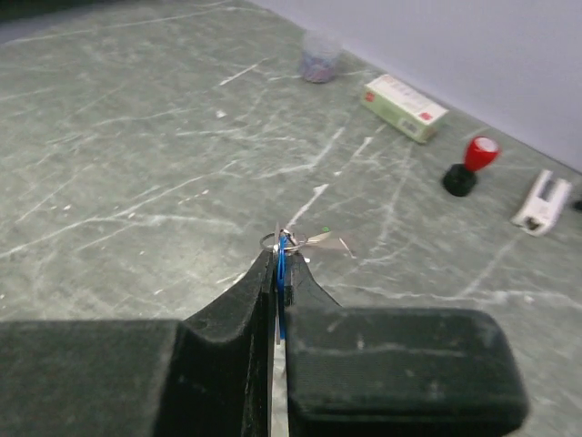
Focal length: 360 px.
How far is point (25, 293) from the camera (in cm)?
32.2
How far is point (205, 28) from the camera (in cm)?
60.6
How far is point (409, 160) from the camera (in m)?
0.488
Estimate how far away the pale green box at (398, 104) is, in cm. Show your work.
Physical size ≈ 11.9 cm
Endpoints: (366, 84), (437, 129)
Size in the image = √((437 - 366)² + (129 - 84)²) = 84 px
Depth = focal length · physical size / size in the image = 360 · 11.9 / 84 = 51.0 cm
